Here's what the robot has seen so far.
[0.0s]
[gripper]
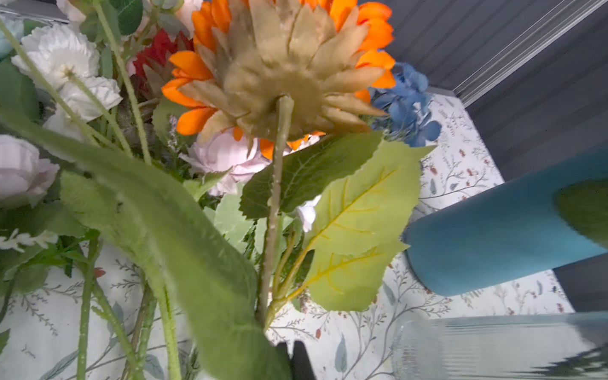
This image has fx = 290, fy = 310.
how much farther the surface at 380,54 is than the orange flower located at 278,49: 2.1 cm
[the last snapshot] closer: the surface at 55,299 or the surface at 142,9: the surface at 55,299
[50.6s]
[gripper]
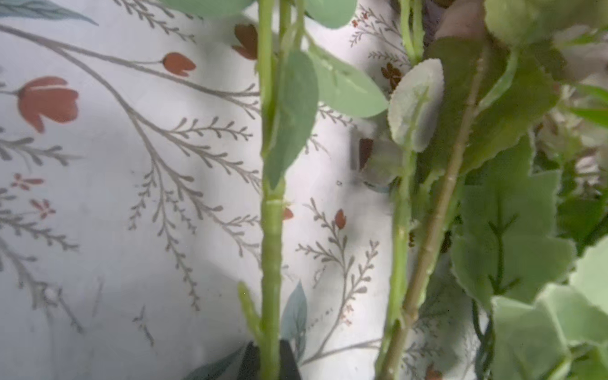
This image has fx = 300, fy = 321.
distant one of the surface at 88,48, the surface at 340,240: the surface at 340,240
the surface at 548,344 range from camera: 9.3 cm
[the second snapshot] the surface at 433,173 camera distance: 11.8 cm
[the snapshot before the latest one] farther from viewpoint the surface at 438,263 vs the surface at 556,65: the surface at 556,65
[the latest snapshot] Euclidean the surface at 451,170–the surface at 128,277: 11.0 cm
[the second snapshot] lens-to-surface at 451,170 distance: 11.3 cm
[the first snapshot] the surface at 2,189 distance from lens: 13.1 cm
